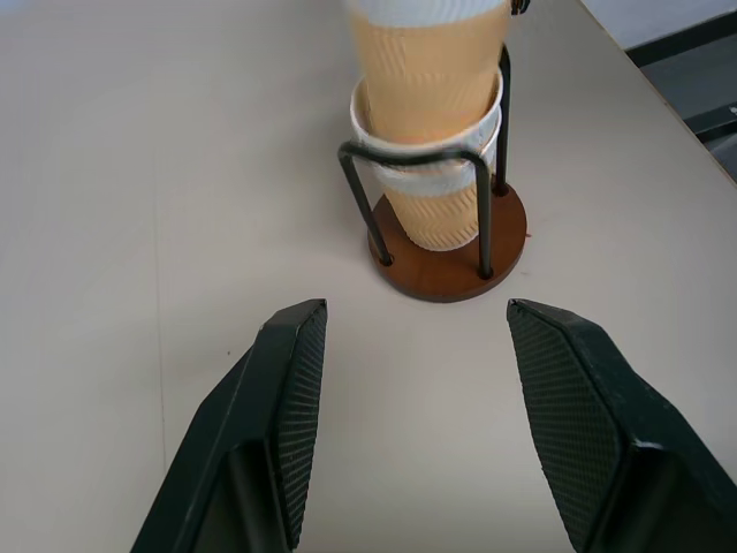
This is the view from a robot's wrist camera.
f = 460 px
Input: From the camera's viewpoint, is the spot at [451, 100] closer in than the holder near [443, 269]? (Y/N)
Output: Y
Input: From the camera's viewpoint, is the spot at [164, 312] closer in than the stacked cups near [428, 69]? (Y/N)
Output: N
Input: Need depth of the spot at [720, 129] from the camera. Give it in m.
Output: About 0.928 meters
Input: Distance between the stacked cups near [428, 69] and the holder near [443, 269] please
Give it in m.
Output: About 0.134 meters
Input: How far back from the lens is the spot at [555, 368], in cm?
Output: About 7.9 centimeters
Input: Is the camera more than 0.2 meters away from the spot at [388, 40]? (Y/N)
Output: N
